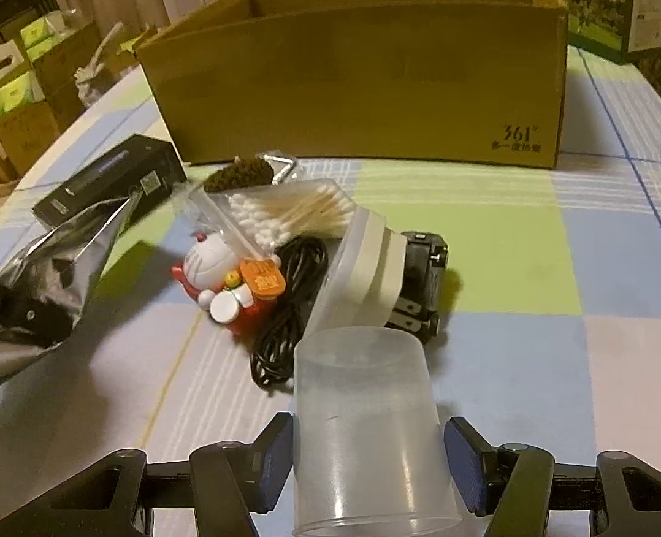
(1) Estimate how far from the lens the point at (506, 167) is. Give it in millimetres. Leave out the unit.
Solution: 328
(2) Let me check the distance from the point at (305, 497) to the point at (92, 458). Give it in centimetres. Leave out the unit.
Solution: 17.1
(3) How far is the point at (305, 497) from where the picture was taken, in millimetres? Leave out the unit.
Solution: 113
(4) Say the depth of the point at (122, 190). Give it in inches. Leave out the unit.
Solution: 14.1
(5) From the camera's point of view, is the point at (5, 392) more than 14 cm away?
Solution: Yes.
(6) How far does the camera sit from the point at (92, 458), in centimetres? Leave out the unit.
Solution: 21.8
